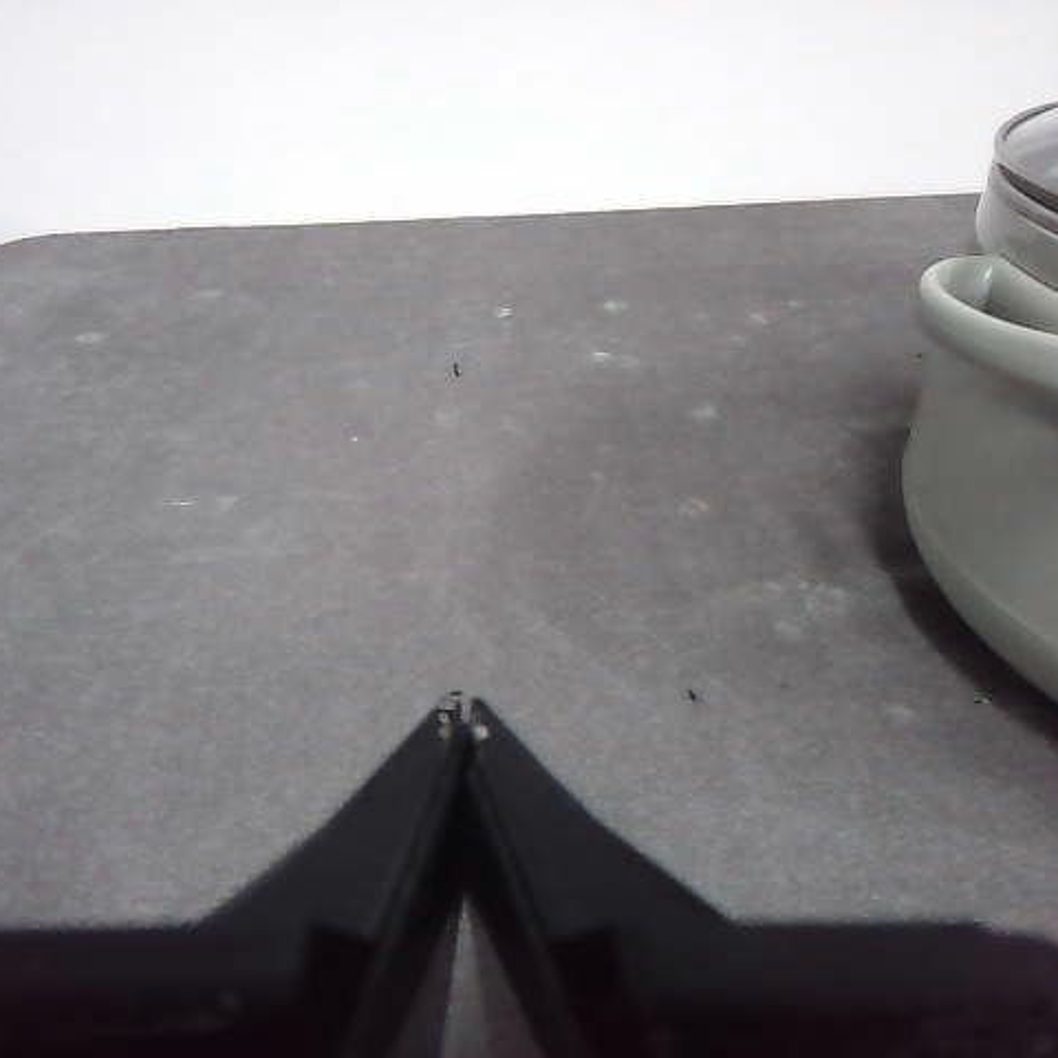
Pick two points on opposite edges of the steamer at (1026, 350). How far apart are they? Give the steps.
Real size ≈ 17.7 cm
Opposite edges: (1026, 111), (1026, 677)
Apparent size = 677 − 111 = 566 px
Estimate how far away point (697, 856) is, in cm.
25.6
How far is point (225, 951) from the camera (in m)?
0.055
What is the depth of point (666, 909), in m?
0.080
